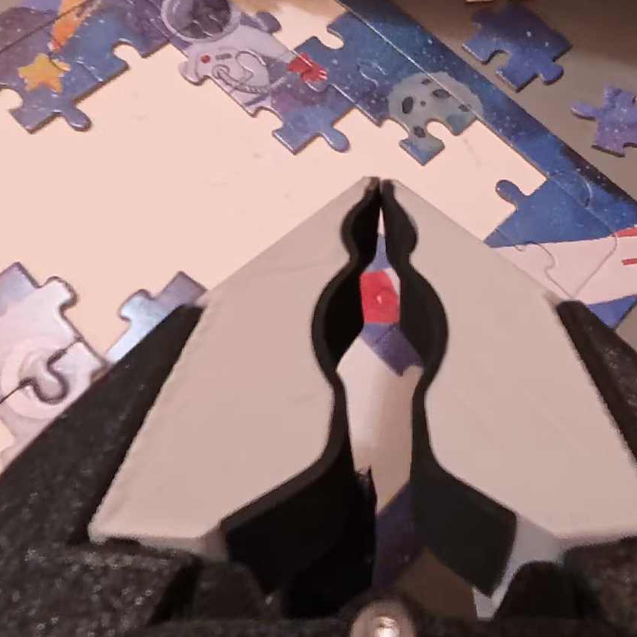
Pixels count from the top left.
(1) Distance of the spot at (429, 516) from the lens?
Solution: 8.1cm
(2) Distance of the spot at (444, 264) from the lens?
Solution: 10.2cm
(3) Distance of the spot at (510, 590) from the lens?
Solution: 6.1cm
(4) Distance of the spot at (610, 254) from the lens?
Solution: 18.1cm
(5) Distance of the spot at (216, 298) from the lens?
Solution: 10.0cm
